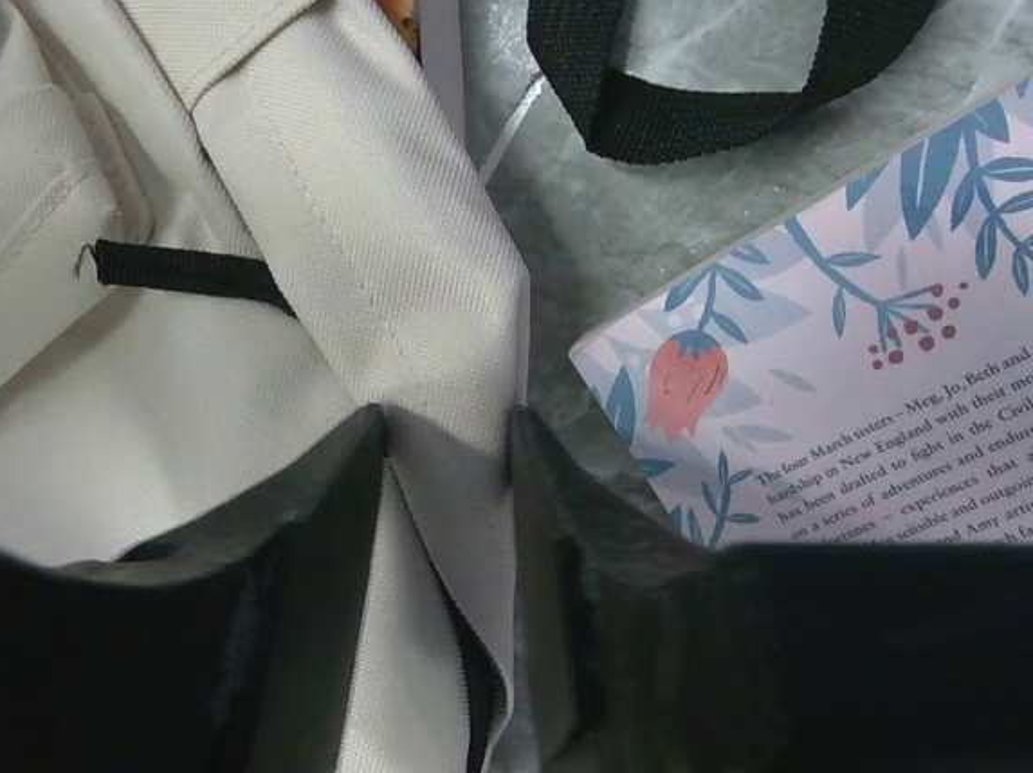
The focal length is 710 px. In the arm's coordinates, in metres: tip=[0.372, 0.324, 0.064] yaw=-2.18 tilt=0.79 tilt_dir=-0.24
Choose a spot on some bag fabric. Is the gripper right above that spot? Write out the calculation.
Bag fabric: at (181, 78)
Spot straight below the gripper: (445, 424)
Offset right in the picture ~ -0.056 m
Offset up in the picture ~ 0.072 m
Picture right, in the arm's axes = (cos(yaw), sin(yaw)) = (cos(-2.18), sin(-2.18)) = (-0.572, -0.820)
Picture up, in the arm's axes = (-sin(yaw), cos(yaw)) = (0.820, -0.572)
Move = offset right * picture right + offset up * picture up = -0.056 * (-0.572, -0.820) + 0.072 * (0.820, -0.572) = (0.091, 0.005) m
Target = tip + move = (0.372, 0.324) + (0.091, 0.005) = (0.463, 0.329) m
Distance to move = sqrt(0.091**2 + 0.005**2) = 0.091 m
Lined up (within 0.02 m)? 0.091 >= 0.02, so no
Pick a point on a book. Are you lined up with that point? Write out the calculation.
Book: at (826, 386)
Spot straight below the gripper: (445, 424)
Offset right in the picture ~ 0.075 m
Offset up in the picture ~ 0.008 m
Picture right, in the arm's axes = (cos(yaw), sin(yaw)) = (cos(-2.18), sin(-2.18)) = (-0.572, -0.820)
Picture up, in the arm's axes = (-sin(yaw), cos(yaw)) = (0.820, -0.572)
Move = offset right * picture right + offset up * picture up = 0.075 * (-0.572, -0.820) + 0.008 * (0.820, -0.572) = (-0.036, -0.066) m
Target = tip + move = (0.372, 0.324) + (-0.036, -0.066) = (0.336, 0.258) m
Distance to move = sqrt((-0.036)**2 + (-0.066)**2) = 0.075 m
Lined up (within 0.02 m)? 0.075 >= 0.02, so no
